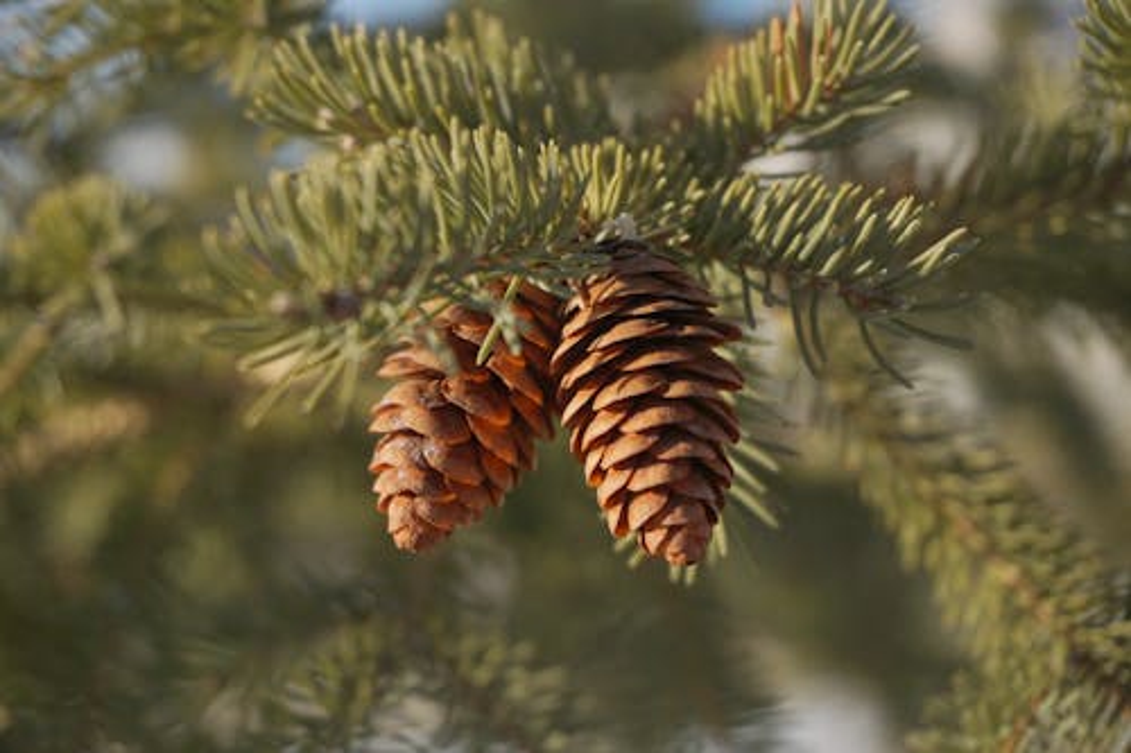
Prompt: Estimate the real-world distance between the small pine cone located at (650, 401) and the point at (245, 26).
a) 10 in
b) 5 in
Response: b

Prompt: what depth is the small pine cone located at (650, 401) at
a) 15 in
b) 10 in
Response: b

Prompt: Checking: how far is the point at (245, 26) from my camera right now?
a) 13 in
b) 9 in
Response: a

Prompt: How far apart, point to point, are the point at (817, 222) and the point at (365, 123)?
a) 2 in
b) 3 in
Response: b

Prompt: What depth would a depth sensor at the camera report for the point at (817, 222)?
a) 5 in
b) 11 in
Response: b

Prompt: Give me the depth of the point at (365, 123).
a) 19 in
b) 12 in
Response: b

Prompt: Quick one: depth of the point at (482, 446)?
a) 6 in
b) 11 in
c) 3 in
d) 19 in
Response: b

